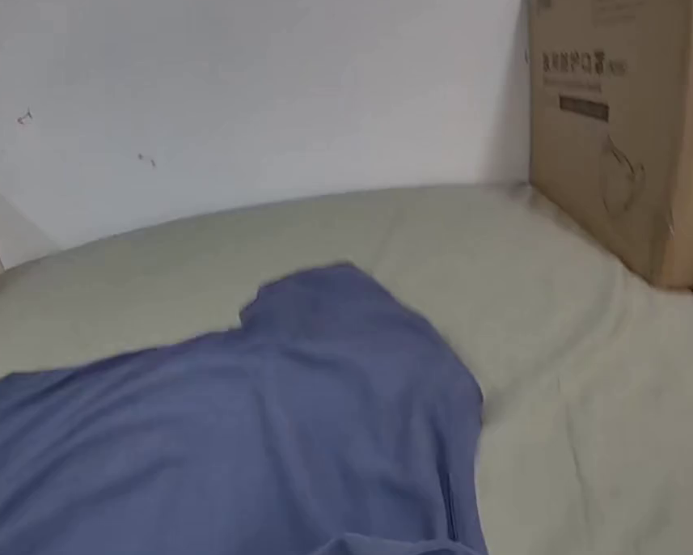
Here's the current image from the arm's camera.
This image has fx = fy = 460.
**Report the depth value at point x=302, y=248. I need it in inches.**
~30.1 inches

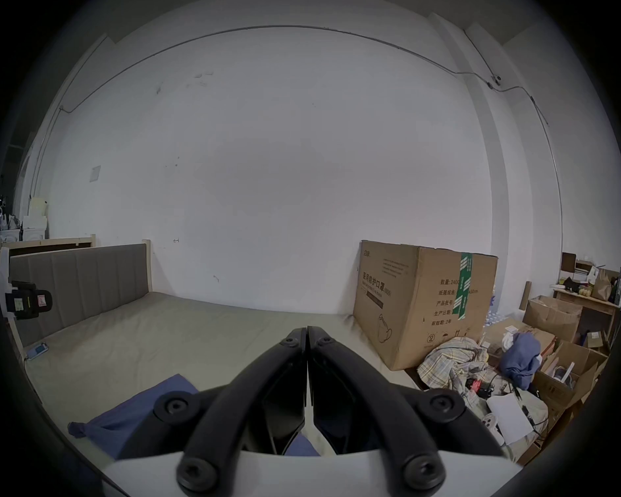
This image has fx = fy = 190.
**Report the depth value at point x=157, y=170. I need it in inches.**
~40.8 inches

